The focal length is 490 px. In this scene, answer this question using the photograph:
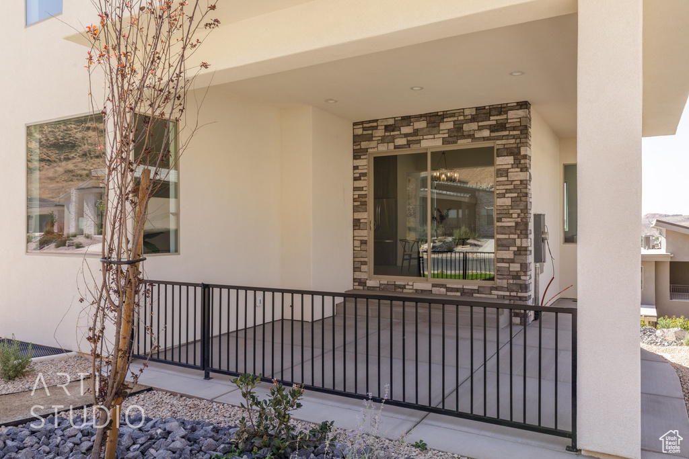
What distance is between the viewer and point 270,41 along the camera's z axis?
148 inches

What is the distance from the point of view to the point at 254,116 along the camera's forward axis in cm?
632

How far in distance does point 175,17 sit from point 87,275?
3547 millimetres

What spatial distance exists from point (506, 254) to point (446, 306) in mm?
1064

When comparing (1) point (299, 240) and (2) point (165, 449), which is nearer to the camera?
(2) point (165, 449)

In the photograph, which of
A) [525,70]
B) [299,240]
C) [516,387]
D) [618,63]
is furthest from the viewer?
[299,240]

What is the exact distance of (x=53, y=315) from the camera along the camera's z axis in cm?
523

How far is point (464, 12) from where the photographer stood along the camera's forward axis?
9.78ft

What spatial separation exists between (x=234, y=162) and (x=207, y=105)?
75 centimetres

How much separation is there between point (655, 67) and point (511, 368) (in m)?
3.71

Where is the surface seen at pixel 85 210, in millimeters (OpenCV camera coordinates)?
(-2664, -201, 5031)

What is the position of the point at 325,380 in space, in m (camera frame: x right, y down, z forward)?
(-0.16, 1.27, 4.10)

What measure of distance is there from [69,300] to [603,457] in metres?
4.91

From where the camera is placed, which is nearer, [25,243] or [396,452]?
[396,452]

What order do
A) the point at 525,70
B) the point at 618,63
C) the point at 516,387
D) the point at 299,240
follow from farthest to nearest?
the point at 299,240 > the point at 525,70 > the point at 516,387 > the point at 618,63

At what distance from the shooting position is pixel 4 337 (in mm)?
5695

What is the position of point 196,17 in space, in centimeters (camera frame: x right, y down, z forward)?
(-111, -159, 367)

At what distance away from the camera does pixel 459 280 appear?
688cm

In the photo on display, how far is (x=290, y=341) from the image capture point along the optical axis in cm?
549

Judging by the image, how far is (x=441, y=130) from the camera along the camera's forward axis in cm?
691

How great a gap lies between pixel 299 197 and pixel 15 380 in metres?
3.71

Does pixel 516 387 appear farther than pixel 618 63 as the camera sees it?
Yes

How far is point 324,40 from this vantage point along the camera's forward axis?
11.5ft
